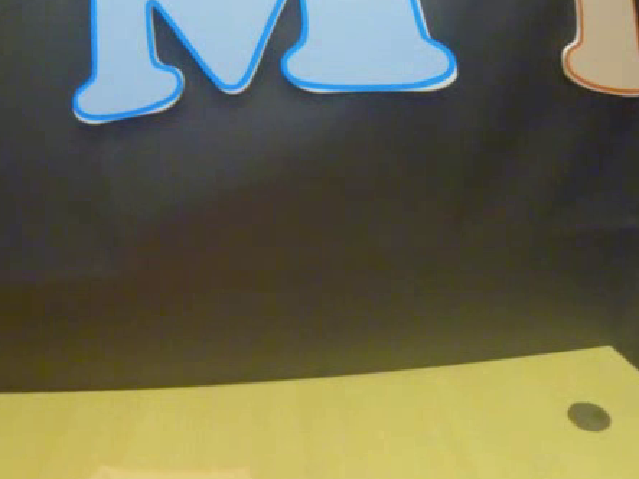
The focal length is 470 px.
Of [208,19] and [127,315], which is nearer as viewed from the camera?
[208,19]

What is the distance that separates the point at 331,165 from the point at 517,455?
1.223ft

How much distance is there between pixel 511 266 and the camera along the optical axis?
503 millimetres

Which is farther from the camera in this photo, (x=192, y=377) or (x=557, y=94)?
(x=192, y=377)

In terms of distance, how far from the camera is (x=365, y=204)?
45.6 cm

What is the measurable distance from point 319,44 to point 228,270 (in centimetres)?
27.3

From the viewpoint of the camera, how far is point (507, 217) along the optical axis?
476mm

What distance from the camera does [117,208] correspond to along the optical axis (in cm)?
43.2

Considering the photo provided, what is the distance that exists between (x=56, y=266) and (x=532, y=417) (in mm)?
564

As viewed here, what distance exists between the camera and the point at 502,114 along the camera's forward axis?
1.410 ft

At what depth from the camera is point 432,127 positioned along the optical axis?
0.431 metres

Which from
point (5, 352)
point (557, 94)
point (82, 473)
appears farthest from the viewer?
point (5, 352)

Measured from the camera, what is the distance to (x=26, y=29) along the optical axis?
0.362m

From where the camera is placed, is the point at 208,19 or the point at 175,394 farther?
the point at 175,394

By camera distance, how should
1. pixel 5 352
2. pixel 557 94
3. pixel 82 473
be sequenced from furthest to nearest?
pixel 5 352
pixel 557 94
pixel 82 473

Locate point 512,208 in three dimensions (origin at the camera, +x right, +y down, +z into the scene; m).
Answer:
(0.209, -0.047, 0.474)

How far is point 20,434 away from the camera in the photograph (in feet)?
1.346

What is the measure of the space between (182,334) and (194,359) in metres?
0.044

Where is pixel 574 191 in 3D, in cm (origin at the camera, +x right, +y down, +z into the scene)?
(29.0, -7.9, 47.1)

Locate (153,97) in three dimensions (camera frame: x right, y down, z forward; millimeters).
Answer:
(-150, -161, 401)

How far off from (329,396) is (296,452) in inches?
4.18

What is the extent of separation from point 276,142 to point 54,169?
0.740ft

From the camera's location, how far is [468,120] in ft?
1.410
